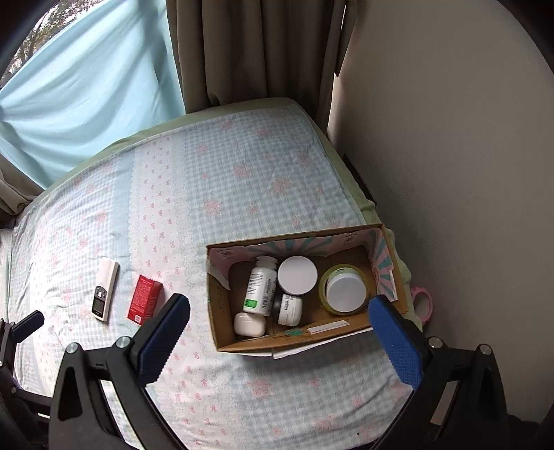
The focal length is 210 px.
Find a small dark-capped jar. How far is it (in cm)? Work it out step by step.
Position in the image: (287, 309)
Edges: (283, 325), (290, 294)
Size in pixels = √((290 − 283)² + (325 − 294)²) = 32 px
Real size ≈ 5.5 cm
Depth = focal length × real size ÷ size in pixels = 210 × 5.5 ÷ 32 = 36.1 cm
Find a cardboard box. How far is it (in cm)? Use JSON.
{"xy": [213, 312], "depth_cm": 30.7}
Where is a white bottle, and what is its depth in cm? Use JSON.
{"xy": [261, 287], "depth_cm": 36.1}
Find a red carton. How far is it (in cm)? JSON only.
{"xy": [145, 299], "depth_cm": 36.1}
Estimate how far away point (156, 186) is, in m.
0.500
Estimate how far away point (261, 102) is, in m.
0.648
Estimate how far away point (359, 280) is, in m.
0.326
